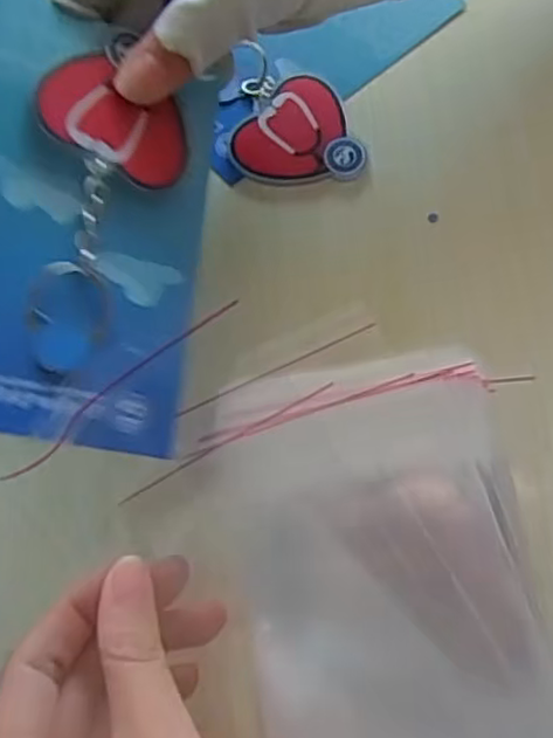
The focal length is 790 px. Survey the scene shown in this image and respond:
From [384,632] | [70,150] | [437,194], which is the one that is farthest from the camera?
[437,194]

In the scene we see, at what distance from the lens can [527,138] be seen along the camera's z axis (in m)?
0.318

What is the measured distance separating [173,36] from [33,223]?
0.070 m

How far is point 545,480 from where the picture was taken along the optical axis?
0.285m

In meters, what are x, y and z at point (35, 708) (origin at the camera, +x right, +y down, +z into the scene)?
(-0.063, 0.088, 0.212)

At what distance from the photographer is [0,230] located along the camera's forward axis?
218 mm

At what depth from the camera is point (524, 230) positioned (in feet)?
1.014

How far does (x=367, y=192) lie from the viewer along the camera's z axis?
316 millimetres

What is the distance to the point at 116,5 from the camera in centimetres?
24.6

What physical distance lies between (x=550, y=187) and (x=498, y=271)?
4.2cm

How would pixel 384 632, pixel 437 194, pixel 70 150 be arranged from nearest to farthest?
pixel 70 150 < pixel 384 632 < pixel 437 194

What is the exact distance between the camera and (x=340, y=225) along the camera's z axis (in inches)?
12.31

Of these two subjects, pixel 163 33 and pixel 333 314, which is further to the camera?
pixel 333 314

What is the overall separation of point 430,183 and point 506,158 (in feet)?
0.106

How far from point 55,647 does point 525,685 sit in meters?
0.149

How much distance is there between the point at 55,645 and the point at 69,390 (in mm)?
70

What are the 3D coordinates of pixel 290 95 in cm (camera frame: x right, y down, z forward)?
(0.6, -11.5, 32.4)

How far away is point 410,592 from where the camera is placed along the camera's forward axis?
0.282 meters

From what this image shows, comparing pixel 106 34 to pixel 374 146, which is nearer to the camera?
pixel 106 34

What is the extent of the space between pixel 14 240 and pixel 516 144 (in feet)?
0.671

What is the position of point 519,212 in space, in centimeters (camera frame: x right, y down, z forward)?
(9.5, -6.2, 31.1)

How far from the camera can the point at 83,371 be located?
228 mm
